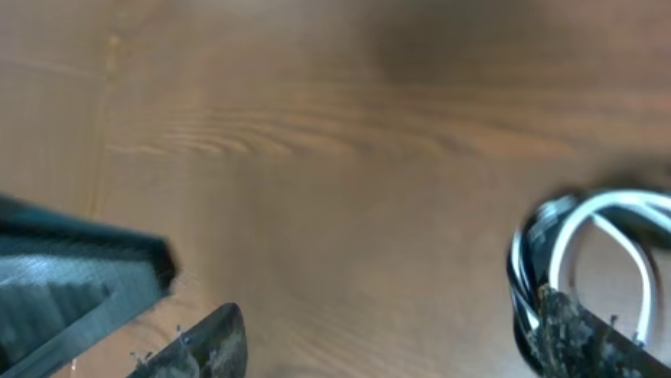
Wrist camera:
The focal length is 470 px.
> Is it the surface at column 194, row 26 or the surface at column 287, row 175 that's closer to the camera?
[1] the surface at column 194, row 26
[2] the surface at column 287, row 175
2
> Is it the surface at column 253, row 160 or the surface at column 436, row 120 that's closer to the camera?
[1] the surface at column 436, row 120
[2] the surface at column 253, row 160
1
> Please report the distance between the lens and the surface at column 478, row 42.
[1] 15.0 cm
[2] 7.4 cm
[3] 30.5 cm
3
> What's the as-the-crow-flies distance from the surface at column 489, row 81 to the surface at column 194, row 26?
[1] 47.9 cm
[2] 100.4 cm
1
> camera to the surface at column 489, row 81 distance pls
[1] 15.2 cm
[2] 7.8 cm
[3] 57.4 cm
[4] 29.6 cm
4
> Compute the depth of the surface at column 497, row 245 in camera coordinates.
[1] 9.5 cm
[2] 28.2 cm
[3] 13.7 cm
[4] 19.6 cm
2
